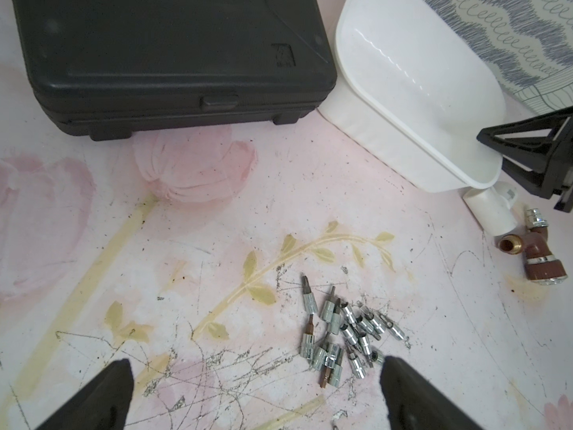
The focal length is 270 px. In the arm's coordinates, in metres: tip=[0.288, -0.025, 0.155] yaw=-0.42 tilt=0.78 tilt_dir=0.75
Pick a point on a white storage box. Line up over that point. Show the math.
White storage box: at (374, 116)
Where the gripper would land: (197, 329)
Gap right in the picture ≈ 0.156 m
Gap up in the picture ≈ 0.187 m
Picture right, in the arm's axes = (cos(yaw), sin(yaw)) = (cos(-0.42), sin(-0.42)) = (0.913, -0.408)
Picture up, in the arm's axes = (-sin(yaw), cos(yaw)) = (0.408, 0.913)
Move = gap right × picture right + gap up × picture up = 0.156 × (0.913, -0.408) + 0.187 × (0.408, 0.913) = (0.219, 0.107) m
Goal = tip + move = (0.288, -0.025) + (0.219, 0.107) = (0.507, 0.082) m
Length of the move = √(0.219² + 0.107²) = 0.244 m
Lined up already (within 0.02 m)? 0.244 ≥ 0.02, so no
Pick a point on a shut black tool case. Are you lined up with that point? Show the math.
Shut black tool case: at (170, 55)
Where the gripper would land: (197, 329)
Gap right in the picture ≈ -0.038 m
Gap up in the picture ≈ 0.173 m
Picture right, in the arm's axes = (cos(yaw), sin(yaw)) = (cos(-0.42), sin(-0.42)) = (0.913, -0.408)
Picture up, in the arm's axes = (-sin(yaw), cos(yaw)) = (0.408, 0.913)
Move = gap right × picture right + gap up × picture up = -0.038 × (0.913, -0.408) + 0.173 × (0.408, 0.913) = (0.036, 0.173) m
Goal = tip + move = (0.288, -0.025) + (0.036, 0.173) = (0.324, 0.148) m
Length of the move = √(0.036² + 0.173²) = 0.177 m
Lined up (within 0.02 m)? 0.177 ≥ 0.02, so no
